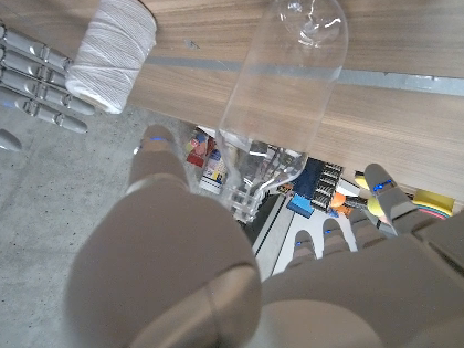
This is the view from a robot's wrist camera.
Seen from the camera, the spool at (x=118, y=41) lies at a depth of 23 centimeters.
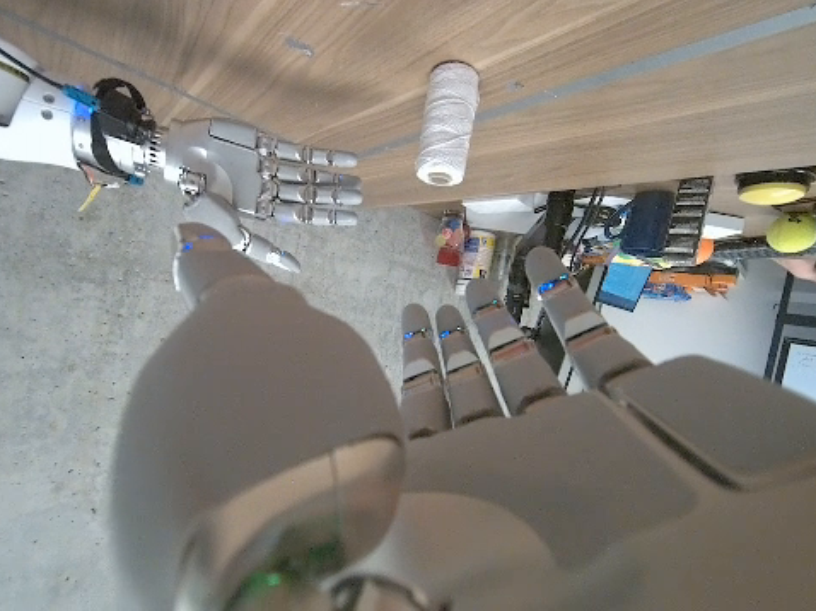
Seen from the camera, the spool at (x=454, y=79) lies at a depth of 37 centimeters.
